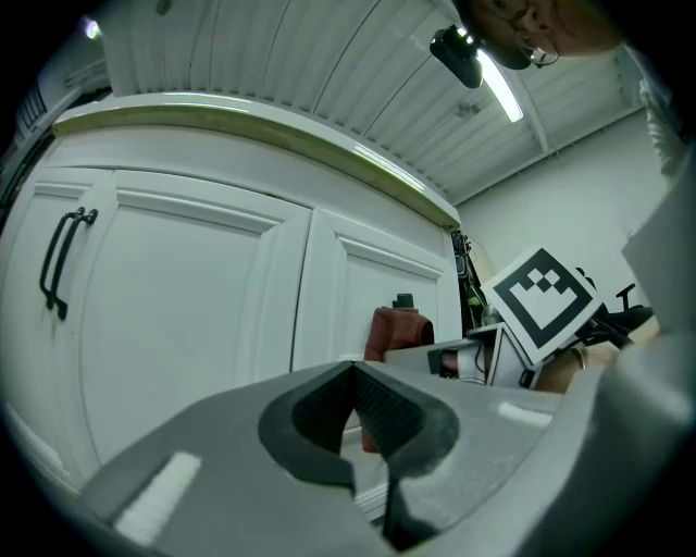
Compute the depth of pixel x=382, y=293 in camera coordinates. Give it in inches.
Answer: That's 9 in.
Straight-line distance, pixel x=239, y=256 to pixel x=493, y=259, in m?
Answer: roughly 2.82 m
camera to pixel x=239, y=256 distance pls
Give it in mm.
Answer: About 152 mm.
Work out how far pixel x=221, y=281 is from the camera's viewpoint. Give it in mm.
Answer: I'd say 138 mm.
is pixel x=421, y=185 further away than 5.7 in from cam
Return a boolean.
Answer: true
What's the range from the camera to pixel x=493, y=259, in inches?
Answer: 75 in from the camera.
